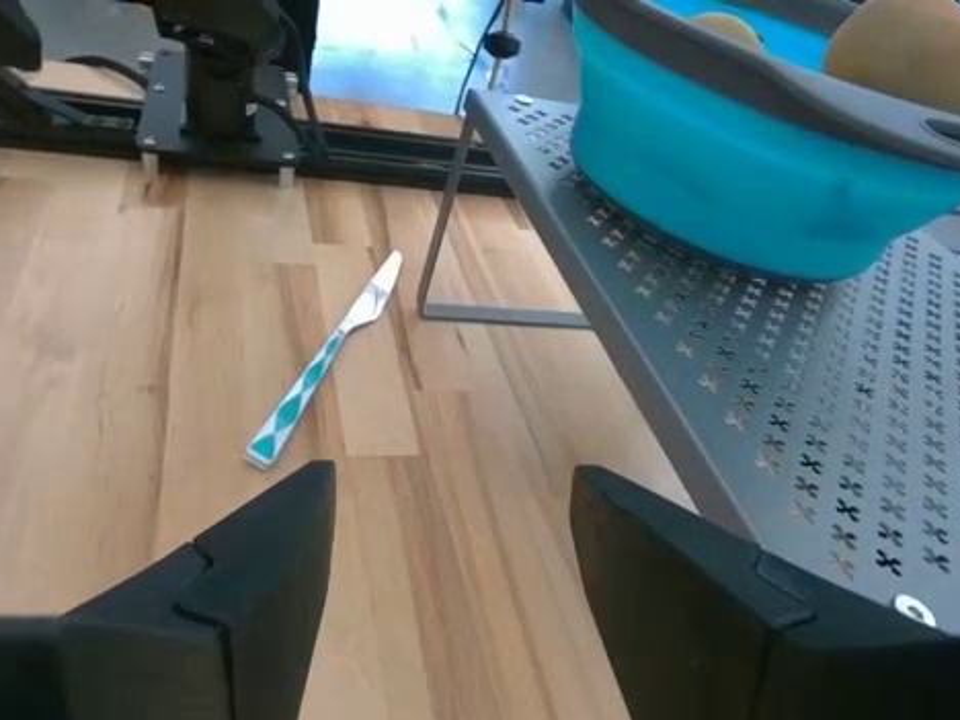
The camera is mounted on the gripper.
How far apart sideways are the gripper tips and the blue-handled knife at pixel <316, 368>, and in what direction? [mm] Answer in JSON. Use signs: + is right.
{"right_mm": -63}

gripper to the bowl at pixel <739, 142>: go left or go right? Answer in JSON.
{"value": "right"}

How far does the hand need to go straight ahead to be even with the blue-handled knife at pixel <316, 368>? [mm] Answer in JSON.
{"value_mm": 272}

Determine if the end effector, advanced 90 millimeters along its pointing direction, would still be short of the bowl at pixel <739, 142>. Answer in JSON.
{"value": true}

